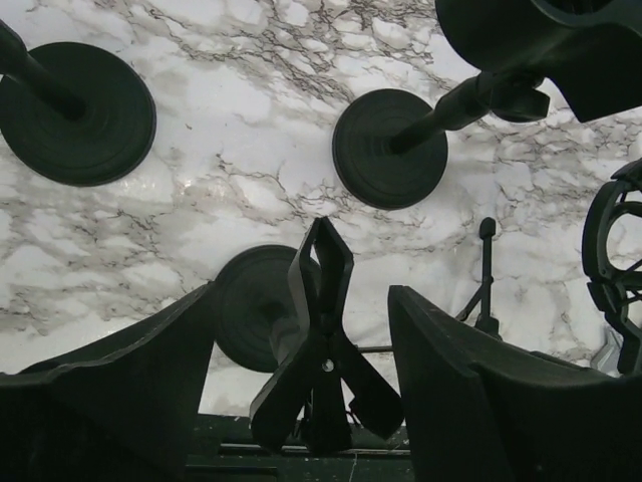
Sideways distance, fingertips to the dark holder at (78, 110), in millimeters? 175mm to the left
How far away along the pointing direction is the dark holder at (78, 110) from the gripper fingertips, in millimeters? 180mm
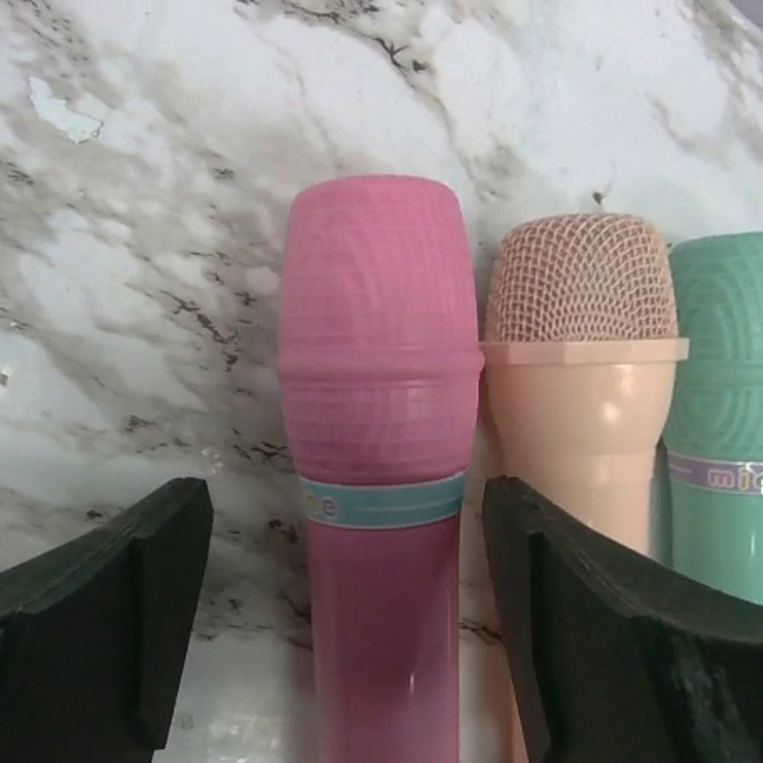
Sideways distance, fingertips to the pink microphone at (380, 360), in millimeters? 8mm to the right
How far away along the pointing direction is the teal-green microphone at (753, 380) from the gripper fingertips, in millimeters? 34mm
